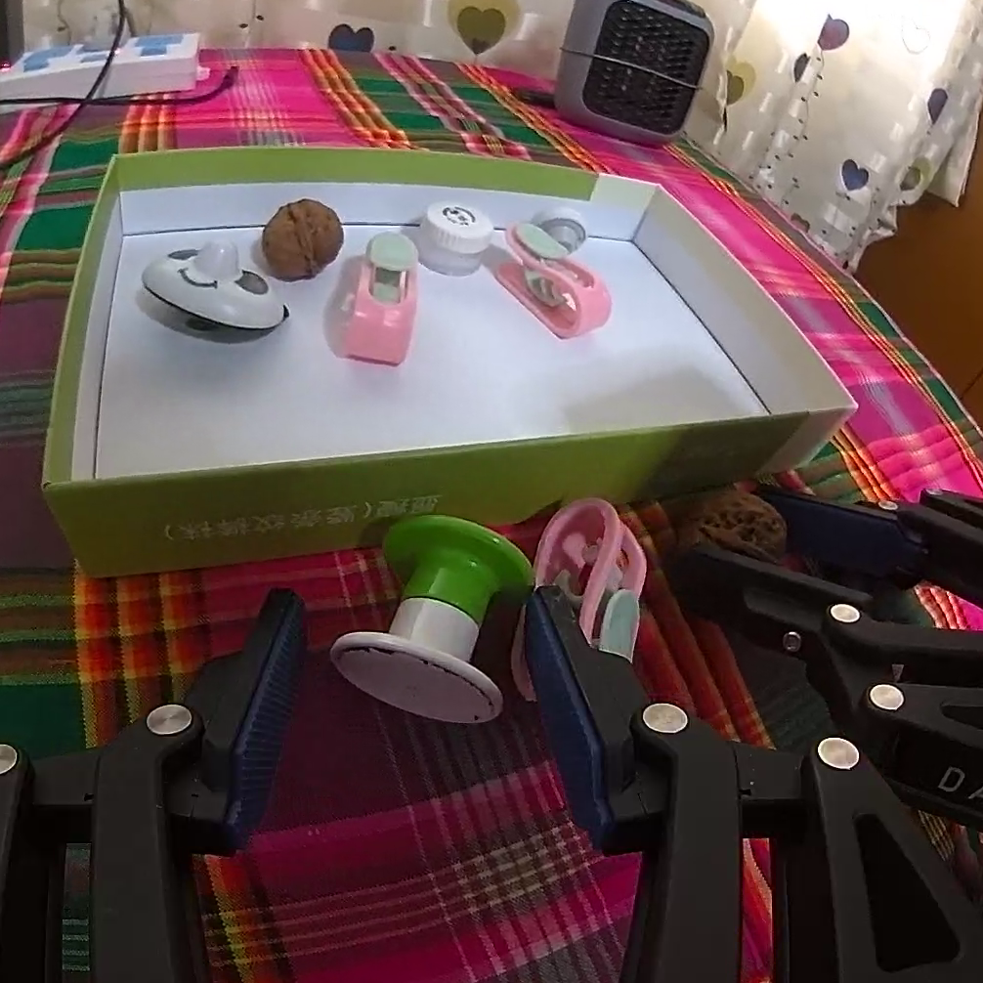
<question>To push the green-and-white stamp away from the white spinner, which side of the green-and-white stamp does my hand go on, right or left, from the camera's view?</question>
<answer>left</answer>
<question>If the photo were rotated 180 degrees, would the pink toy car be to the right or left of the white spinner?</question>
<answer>left</answer>
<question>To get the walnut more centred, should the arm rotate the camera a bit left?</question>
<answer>yes</answer>
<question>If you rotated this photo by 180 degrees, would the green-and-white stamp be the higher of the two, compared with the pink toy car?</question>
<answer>yes</answer>
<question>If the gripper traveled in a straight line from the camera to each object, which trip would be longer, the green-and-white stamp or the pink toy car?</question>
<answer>the pink toy car</answer>
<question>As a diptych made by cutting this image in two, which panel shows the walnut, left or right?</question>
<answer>left</answer>
